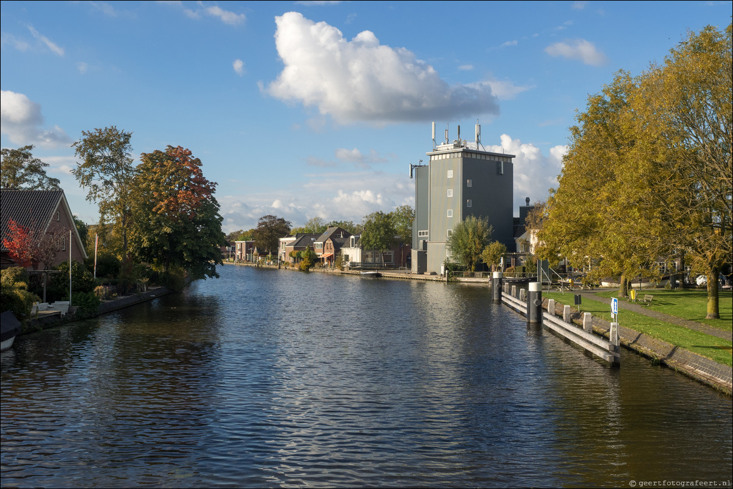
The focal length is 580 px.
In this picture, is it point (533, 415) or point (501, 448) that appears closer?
point (501, 448)

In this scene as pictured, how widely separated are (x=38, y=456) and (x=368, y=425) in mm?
7511

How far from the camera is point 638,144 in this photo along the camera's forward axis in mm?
28047

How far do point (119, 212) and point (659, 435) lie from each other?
2239 inches

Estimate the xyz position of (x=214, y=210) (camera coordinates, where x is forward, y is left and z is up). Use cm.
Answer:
(6028, 1583, 352)

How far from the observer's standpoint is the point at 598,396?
18016 mm

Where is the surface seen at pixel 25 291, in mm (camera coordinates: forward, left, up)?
(28281, 16658, -2307)

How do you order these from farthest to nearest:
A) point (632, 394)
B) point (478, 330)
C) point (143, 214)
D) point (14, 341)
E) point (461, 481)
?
point (143, 214) > point (478, 330) > point (14, 341) > point (632, 394) > point (461, 481)

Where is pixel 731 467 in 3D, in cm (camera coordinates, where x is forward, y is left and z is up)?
(1190, -750, -458)

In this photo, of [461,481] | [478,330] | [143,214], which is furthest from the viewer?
[143,214]

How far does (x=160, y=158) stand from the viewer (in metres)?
60.8

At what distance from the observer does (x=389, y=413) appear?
16062 millimetres

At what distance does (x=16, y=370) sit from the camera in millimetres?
20484

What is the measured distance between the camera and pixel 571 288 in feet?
195

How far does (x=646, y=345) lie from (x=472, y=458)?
48.0 ft

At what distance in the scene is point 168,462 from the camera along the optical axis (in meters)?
12.2

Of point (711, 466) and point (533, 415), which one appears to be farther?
point (533, 415)

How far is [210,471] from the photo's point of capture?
11.8 metres

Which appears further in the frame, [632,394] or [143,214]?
[143,214]

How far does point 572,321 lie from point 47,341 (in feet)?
94.6

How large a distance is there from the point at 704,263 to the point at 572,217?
17.4m

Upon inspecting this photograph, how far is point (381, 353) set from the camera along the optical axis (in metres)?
25.5

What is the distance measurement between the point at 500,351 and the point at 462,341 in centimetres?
339
